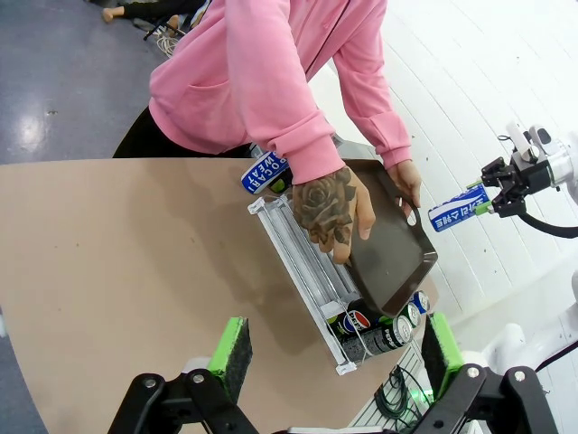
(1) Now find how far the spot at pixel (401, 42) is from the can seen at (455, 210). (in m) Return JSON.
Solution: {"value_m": 1.739}
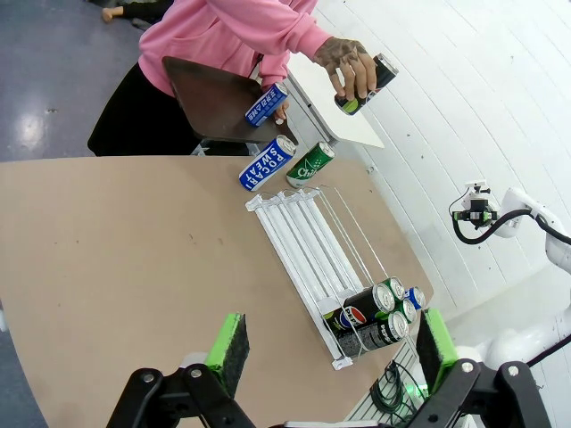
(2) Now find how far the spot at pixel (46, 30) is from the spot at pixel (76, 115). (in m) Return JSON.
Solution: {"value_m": 0.873}
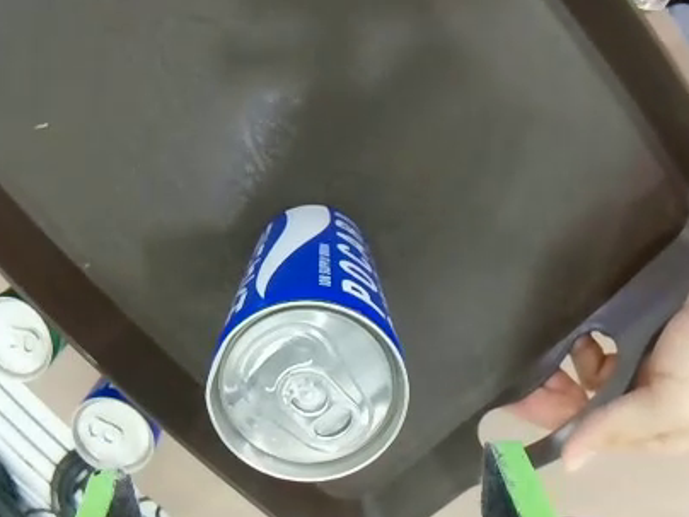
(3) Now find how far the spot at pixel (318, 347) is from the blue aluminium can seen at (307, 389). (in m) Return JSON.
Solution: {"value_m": 0.012}
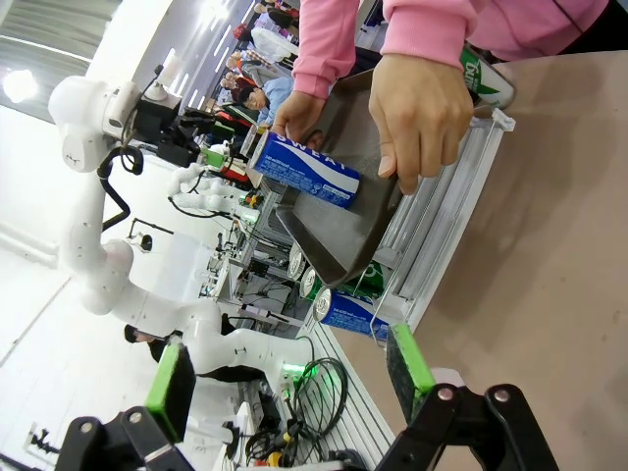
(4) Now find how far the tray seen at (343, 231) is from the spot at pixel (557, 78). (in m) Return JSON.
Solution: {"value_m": 0.377}
